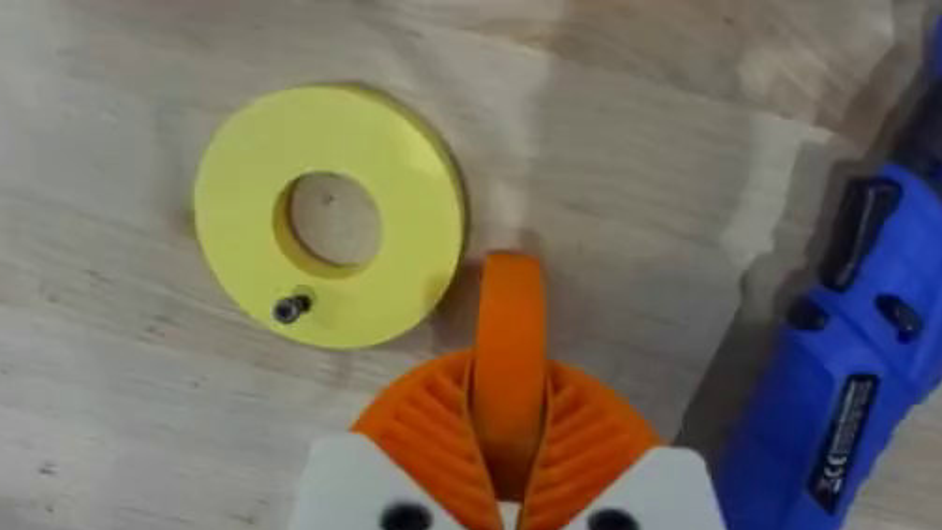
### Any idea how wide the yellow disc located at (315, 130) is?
about 8.8 cm

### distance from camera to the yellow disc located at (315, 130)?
about 21.4 cm

